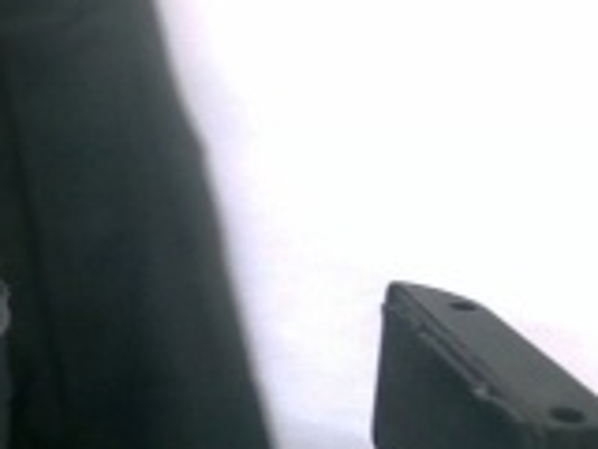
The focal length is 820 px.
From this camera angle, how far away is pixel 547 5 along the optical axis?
19.9 cm

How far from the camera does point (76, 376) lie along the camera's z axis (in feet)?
0.477

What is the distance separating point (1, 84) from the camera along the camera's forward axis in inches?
6.83

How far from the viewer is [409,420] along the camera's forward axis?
0.317ft

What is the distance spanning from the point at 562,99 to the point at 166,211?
0.085m

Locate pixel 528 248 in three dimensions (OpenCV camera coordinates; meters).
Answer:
(0.042, 0.005, 0.166)

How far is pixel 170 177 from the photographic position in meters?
0.169

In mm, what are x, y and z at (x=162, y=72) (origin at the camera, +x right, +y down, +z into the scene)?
(-31, -34, 183)

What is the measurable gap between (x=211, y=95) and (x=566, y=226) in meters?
0.077

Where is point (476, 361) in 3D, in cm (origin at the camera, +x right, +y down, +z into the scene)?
(1.7, 1.4, 8.6)

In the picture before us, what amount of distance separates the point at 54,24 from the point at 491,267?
10.6 cm

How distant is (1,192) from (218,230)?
0.151 feet

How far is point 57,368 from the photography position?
0.483ft

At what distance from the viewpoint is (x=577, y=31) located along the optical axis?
19.5 centimetres

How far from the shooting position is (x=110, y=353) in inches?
5.77

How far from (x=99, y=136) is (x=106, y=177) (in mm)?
10

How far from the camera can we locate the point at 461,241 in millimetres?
167
